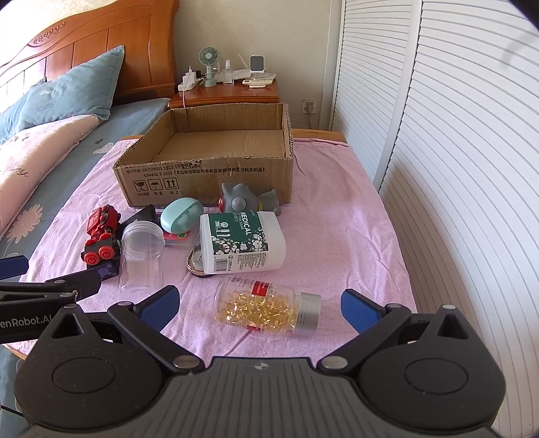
**How long does the capsule bottle measure from end to end?**
close to 91 mm

**At what distance from the camera does the swab box appear?**
The swab box sits about 244 mm away.

**For this image, determine the depth of the capsule bottle.**
Roughly 206 mm.

**I'd like to know the distance between the capsule bottle at (267, 308) and the swab box at (241, 241).**
About 72 mm, straight-line.

